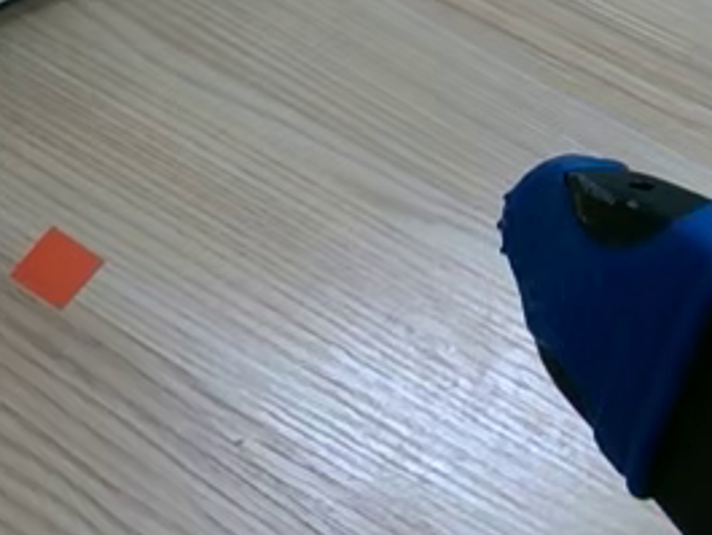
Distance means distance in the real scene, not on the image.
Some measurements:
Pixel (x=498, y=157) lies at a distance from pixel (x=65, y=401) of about 6.2 inches.
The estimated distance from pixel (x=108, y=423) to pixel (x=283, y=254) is 2.8 inches.
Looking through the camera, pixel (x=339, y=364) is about 12.1 inches away.
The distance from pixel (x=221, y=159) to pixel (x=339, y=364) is 2.9 inches.
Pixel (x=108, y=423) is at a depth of 11.1 inches.
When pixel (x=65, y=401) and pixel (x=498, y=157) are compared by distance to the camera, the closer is pixel (x=65, y=401).
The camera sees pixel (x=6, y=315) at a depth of 11.3 inches.
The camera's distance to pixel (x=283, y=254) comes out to 12.4 inches.
